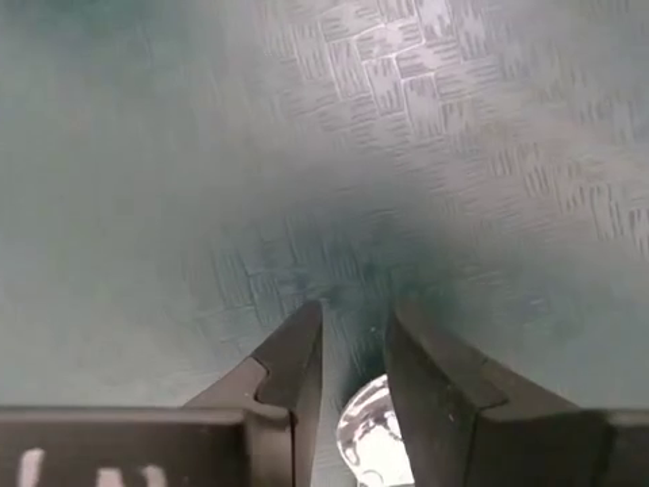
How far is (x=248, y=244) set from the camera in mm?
138

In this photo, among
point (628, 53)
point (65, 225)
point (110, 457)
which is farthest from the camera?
point (65, 225)

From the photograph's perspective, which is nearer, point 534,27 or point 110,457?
point 110,457

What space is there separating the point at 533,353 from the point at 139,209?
13.2 centimetres

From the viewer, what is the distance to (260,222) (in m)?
0.137

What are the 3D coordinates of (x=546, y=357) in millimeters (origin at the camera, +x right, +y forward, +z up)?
(68, 135, -35)

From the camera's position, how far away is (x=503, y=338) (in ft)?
0.444

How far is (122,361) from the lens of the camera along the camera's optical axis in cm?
14.8

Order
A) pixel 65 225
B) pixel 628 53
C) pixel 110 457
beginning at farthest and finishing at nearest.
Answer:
pixel 65 225
pixel 628 53
pixel 110 457

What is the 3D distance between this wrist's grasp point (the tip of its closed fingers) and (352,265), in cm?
2.9

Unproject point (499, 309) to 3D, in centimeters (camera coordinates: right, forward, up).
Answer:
(5.3, 13.4, -2.0)

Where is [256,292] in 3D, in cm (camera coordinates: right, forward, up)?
(-2.2, 14.0, -1.6)

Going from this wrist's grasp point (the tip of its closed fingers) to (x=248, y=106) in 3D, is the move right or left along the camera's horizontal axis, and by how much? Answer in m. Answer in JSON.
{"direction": "left", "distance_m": 0.030}

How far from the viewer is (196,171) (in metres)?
0.136

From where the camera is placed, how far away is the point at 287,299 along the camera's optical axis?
140 mm

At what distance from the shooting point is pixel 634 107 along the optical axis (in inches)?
4.84

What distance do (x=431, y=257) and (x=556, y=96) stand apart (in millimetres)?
57

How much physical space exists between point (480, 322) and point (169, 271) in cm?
10.1

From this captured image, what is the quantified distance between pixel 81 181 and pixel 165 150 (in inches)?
1.23

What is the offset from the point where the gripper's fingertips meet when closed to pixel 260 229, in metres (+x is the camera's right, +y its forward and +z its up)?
(-0.027, 0.028, 0.023)

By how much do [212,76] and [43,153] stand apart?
0.207ft

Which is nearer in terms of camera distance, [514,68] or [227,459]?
[227,459]

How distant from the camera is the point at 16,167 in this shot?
0.142m

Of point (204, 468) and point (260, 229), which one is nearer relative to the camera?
point (204, 468)

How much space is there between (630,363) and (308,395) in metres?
0.110

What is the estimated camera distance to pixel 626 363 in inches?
5.21

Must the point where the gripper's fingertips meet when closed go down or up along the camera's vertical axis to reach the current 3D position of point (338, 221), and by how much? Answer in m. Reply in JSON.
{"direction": "up", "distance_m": 0.026}
